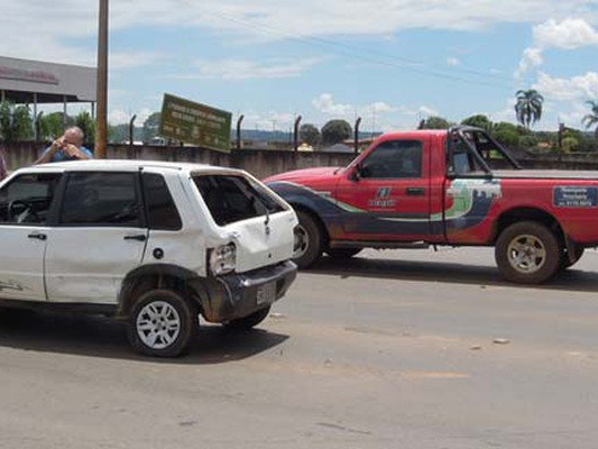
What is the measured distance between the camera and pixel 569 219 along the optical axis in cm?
1058

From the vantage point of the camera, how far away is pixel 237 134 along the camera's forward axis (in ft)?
93.8

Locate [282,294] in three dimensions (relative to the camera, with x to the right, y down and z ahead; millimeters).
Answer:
(-141, 587, 7764)

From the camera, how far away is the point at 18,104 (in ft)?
176

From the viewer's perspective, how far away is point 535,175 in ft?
36.7

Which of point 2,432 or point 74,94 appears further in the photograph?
point 74,94

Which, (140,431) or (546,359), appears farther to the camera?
(546,359)

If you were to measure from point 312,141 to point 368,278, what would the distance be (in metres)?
20.4

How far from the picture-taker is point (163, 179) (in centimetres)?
715

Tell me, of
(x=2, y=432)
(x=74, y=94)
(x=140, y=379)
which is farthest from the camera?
(x=74, y=94)

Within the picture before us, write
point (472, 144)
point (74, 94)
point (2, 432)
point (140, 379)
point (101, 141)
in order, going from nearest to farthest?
point (2, 432)
point (140, 379)
point (472, 144)
point (101, 141)
point (74, 94)

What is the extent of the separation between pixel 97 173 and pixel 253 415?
268 cm

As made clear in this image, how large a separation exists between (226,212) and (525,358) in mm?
2621

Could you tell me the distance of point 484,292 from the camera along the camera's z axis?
1043 cm

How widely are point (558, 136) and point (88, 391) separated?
22727 mm

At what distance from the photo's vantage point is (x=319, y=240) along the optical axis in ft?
39.3

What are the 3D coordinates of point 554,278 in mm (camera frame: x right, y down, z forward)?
(3119, 663, 11270)

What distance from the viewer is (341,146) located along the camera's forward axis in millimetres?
30280

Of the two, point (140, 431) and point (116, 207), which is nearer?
point (140, 431)

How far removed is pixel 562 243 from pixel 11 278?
642 cm

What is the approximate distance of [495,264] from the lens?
1270 centimetres

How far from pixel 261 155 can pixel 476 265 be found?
51.5 ft

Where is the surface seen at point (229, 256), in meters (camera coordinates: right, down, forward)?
(-0.52, 0.24, 7.00)
